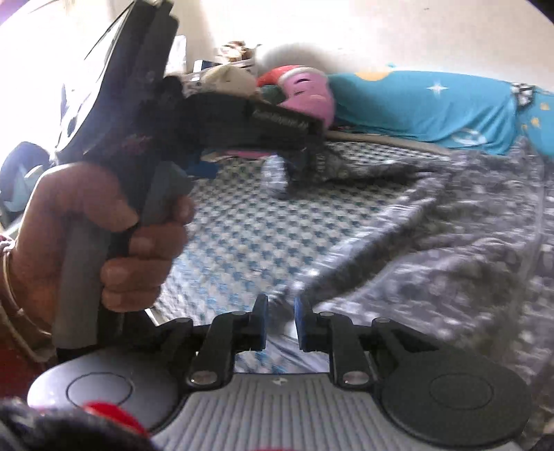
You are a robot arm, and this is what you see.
the spot at pixel column 318, row 109 vs the spot at pixel column 148, row 88, which is further away
=> The spot at pixel column 318, row 109
How far into the scene is the spot at pixel column 476, row 193, counting from the camera (inches)? A rough figure will do.
=> Approximately 11 inches
If I'm looking through this camera, how far away is the spot at pixel column 145, row 162 (inches)? A rough figure will do.
=> Approximately 4 inches
Check whether the distance from the camera to the spot at pixel column 297, row 225 is below 7 inches.
=> No
Depth comparison between the spot at pixel column 200, row 320 and the spot at pixel column 257, row 220: which is farther?
=> The spot at pixel column 257, row 220
